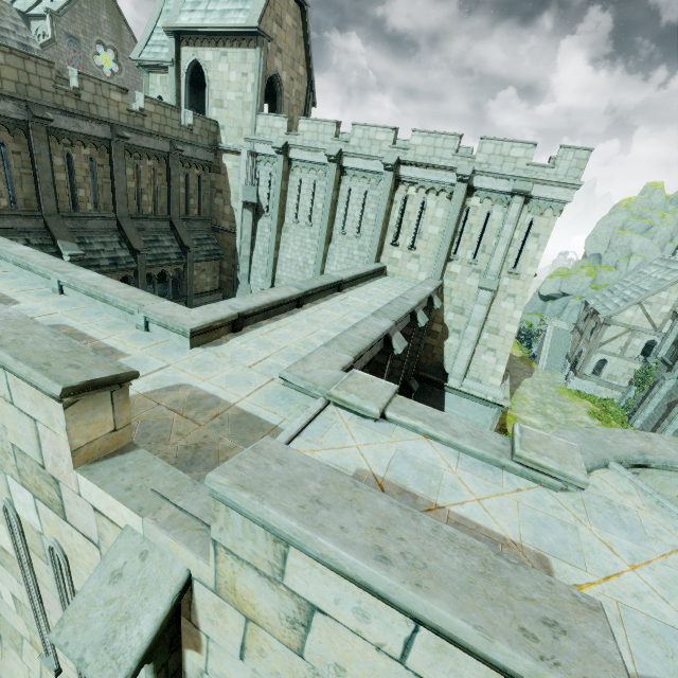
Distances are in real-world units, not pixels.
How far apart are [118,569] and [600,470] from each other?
21.9ft

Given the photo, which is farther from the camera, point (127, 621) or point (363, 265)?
point (363, 265)

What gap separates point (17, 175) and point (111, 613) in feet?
58.4

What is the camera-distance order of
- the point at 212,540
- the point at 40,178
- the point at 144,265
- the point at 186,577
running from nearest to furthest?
1. the point at 212,540
2. the point at 186,577
3. the point at 40,178
4. the point at 144,265

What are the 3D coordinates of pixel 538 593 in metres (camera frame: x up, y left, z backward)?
(-1.44, -1.13, -1.92)

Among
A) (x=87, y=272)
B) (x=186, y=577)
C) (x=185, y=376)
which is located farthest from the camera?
(x=87, y=272)

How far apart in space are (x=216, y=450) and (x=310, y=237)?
17.4 m

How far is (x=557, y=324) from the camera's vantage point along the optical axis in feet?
135

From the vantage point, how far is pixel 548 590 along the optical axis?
6.43ft

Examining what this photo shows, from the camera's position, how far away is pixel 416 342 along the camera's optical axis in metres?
16.4

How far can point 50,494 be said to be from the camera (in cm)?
353

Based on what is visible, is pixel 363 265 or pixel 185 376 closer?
pixel 185 376

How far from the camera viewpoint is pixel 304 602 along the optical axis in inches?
85.6

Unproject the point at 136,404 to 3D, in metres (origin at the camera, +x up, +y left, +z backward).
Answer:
(-1.07, 3.34, -5.58)

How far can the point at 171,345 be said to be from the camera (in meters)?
7.56

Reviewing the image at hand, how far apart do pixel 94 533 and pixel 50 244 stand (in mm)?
16508

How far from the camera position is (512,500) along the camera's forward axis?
4.60 meters

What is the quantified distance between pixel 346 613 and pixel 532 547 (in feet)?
10.0

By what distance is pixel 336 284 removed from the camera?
1364cm

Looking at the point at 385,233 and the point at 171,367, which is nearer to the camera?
the point at 171,367

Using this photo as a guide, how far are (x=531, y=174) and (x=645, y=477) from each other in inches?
519

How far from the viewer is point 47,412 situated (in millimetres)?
3002

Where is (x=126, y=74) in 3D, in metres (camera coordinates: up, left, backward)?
(35.16, 28.25, -45.09)
